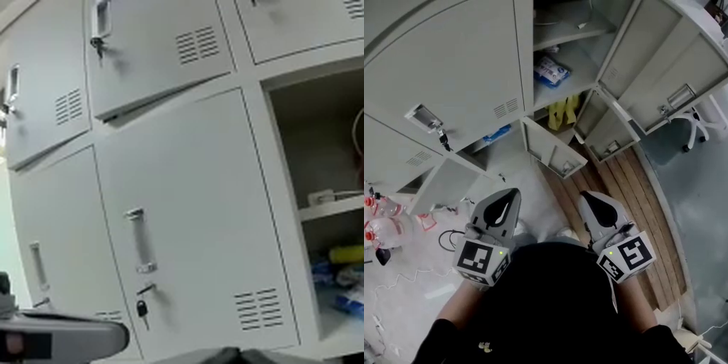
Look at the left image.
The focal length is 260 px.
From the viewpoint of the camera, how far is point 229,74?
1.352 ft

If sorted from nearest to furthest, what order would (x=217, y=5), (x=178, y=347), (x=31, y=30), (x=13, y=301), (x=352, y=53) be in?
(x=13, y=301) < (x=352, y=53) < (x=178, y=347) < (x=217, y=5) < (x=31, y=30)

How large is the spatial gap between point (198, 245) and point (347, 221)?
52.3 centimetres

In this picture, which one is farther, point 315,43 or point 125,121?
point 125,121

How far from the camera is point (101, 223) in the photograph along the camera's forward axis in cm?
48.4

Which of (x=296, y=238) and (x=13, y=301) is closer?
(x=13, y=301)

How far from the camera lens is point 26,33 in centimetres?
65.3

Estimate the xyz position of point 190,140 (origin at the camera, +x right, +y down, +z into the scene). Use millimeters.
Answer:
(13, -67, 425)

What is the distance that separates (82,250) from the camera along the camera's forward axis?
1.640 feet

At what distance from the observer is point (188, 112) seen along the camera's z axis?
432mm

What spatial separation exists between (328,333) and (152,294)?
30.9 centimetres

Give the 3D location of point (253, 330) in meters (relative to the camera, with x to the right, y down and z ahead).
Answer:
(0.107, 0.234, 0.351)

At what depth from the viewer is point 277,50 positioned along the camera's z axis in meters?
0.39

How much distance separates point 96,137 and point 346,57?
1.506 feet

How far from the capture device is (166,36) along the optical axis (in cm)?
45.8

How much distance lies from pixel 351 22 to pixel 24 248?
802 mm

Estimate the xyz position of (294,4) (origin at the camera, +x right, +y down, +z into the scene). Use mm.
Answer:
(178, -314, 382)

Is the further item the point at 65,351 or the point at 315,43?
the point at 315,43

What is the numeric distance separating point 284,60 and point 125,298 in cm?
49.4

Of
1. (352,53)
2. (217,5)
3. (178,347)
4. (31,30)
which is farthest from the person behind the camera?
(31,30)

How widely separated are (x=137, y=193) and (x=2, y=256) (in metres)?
2.17

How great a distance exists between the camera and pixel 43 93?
58.3cm

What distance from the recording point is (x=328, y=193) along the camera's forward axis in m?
0.47
